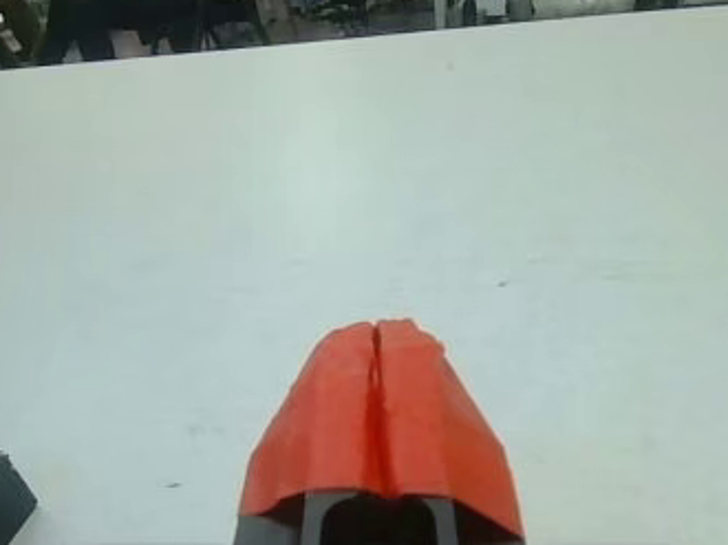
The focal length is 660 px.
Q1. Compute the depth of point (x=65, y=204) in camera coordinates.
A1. Around 38.5cm.

